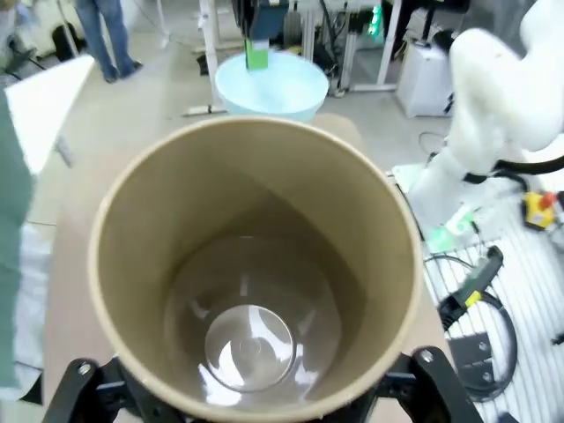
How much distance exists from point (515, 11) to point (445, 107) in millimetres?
1673

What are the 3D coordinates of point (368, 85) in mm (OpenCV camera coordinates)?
(694, -991, 2175)

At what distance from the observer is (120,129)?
6.384 ft

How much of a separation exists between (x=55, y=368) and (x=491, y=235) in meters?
0.89

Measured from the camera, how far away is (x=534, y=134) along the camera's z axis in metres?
0.33

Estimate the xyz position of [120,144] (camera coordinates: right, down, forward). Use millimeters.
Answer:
(-1006, -481, 1872)

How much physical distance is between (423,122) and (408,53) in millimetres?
495

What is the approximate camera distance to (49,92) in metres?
0.77

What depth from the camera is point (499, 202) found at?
2.293 feet

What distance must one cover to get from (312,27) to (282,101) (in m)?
1.66

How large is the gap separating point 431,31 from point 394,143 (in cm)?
123.8

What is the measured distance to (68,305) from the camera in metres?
0.41

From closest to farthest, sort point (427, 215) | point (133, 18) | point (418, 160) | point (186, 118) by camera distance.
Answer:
point (427, 215), point (418, 160), point (186, 118), point (133, 18)

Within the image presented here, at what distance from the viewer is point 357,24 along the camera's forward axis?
1.63 metres

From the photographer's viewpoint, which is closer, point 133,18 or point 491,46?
point 491,46

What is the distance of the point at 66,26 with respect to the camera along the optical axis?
6.523ft

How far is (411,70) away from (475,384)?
1.91m

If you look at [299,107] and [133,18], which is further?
[133,18]

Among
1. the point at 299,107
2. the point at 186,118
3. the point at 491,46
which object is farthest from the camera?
the point at 186,118

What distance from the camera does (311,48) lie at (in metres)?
1.77

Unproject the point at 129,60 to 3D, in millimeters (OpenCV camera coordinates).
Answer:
(-1186, -1280, 2189)

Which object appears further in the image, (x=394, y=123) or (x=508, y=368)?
(x=394, y=123)

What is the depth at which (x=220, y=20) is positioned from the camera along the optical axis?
9.991ft
